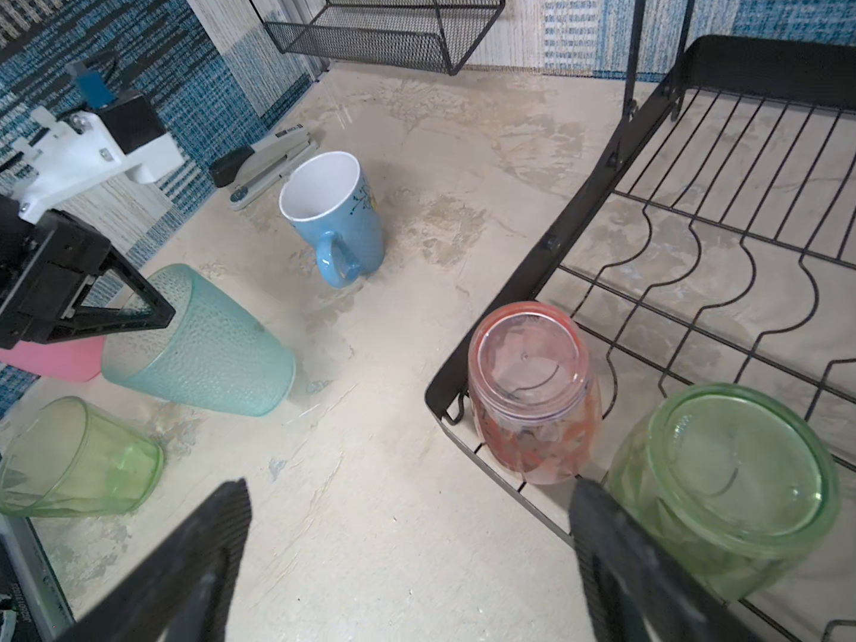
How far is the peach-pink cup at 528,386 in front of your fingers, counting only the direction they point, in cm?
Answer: roughly 10.4 centimeters
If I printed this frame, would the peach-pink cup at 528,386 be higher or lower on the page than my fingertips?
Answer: higher
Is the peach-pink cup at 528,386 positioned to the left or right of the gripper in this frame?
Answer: right
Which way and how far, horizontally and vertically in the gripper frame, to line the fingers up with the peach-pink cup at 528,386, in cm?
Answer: right 6.2 centimeters and down 5.2 centimeters
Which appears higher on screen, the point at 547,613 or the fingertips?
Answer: the fingertips
